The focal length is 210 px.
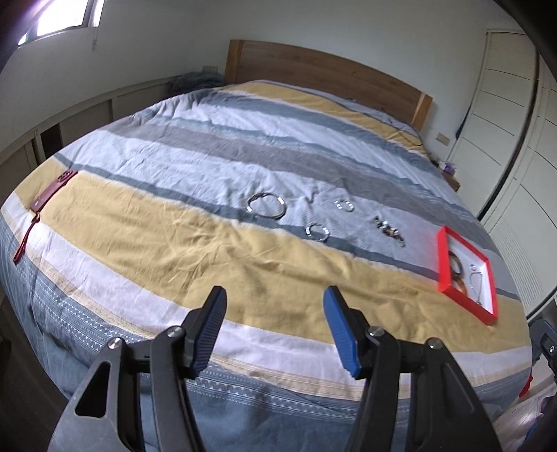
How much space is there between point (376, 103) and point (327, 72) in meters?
0.50

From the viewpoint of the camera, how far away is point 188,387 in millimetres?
148

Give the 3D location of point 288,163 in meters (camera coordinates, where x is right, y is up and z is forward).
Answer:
(0.033, 0.184, 0.533)

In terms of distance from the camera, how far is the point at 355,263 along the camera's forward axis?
0.33 metres

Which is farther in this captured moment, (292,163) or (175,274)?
(292,163)

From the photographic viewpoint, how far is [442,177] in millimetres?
970

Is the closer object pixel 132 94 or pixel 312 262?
pixel 312 262

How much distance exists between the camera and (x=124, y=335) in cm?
16.9

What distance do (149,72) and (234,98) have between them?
2.894 ft

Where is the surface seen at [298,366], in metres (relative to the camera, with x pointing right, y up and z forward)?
(0.025, -0.144, 0.199)

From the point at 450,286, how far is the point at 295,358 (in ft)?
1.06

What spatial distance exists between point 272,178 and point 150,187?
0.26 metres

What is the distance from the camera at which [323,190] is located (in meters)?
0.47

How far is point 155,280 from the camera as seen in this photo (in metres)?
0.24

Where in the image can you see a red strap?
(52,193)

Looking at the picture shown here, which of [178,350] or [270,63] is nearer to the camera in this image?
[178,350]

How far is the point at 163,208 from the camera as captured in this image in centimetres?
33.2

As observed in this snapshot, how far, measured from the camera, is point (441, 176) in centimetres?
95.6
